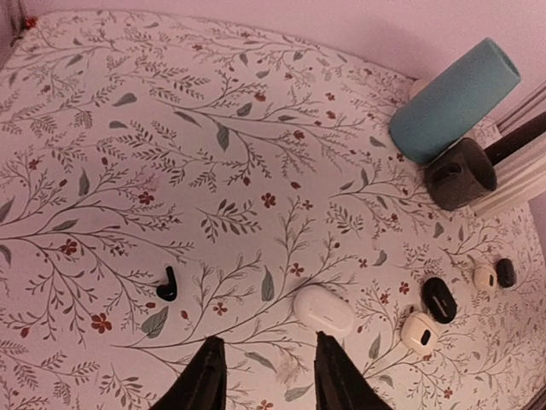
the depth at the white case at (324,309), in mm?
255mm

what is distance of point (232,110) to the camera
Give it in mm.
348mm

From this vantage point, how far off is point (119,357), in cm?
20.2cm

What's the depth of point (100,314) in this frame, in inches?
8.3in

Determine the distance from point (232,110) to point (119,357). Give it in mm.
297mm

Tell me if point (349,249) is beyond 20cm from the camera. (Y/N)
Y

